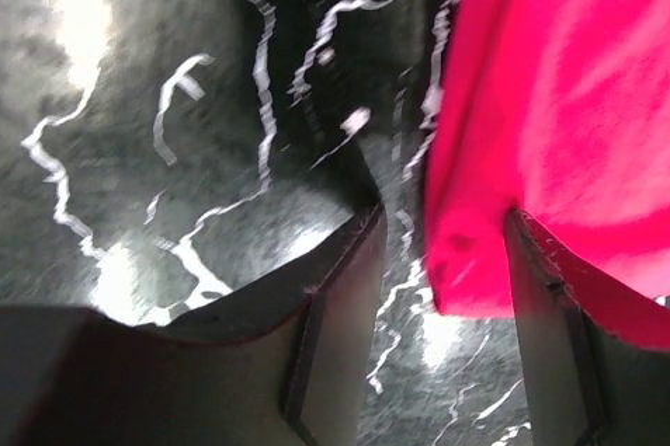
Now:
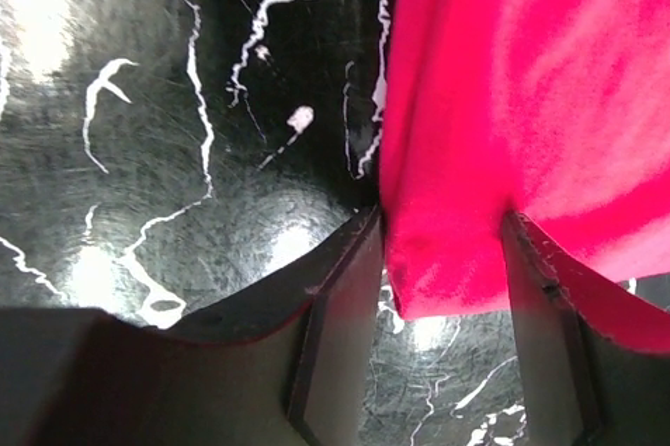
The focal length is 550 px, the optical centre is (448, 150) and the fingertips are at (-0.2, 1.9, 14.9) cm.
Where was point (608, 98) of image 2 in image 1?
[654, 114]
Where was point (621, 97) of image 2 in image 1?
[666, 113]
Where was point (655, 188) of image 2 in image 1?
out of view
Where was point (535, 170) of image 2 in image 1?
[578, 180]
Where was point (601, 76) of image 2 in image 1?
[648, 92]
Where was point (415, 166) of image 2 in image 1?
[464, 167]
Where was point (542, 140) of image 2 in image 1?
[588, 151]
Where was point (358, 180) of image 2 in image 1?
[404, 183]
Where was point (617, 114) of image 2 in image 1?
[661, 129]
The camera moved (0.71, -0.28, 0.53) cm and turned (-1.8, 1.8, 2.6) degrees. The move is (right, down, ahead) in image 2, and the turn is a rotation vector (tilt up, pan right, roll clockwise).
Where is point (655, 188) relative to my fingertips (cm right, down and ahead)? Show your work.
In image 1: out of view, so can't triangulate
Estimated depth: about 15.9 cm
Right of the camera = (x - centre x) * depth / focal length = (655 - 448) * 15.9 / 550 = 6.0 cm
Down from the camera = (y - centre y) * depth / focal length = (188 - 150) * 15.9 / 550 = 1.1 cm
From the fingertips = (right, down, depth) - fingertips = (6.0, 1.1, 15.9) - (-0.2, 1.9, 14.9) = (6.2, -0.8, 1.0) cm
If I closed now, would that point be between the fingertips? no
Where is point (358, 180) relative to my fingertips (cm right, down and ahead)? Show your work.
In image 1: (404, 183)
Lens distortion: small
With the camera's turn undone = (404, 183) rotated by (1.8, -1.8, -2.6) degrees = (388, 168)
Parallax in x = 388 - 358 = 30 px
Pixels from centre = 388 - 448 = -60 px
Depth = (focal length * move right - pixels from centre * move ahead) / parallax = (550 * 0.71 - (-60) * 0.53) / 30 = (390.5 - (-31.8)) / 30 = 422.3 / 30 = 14.1 cm
Right of the camera = (x - centre x) * depth / focal length = (358 - 448) * 14.1 / 550 = -2.3 cm
Down from the camera = (y - centre y) * depth / focal length = (180 - 150) * 14.1 / 550 = 0.8 cm
From the fingertips = (right, down, depth) - fingertips = (-2.3, 0.8, 14.1) - (-0.2, 1.9, 14.9) = (-2.1, -1.1, -0.8) cm
If I closed now, would that point be between the fingertips? maybe
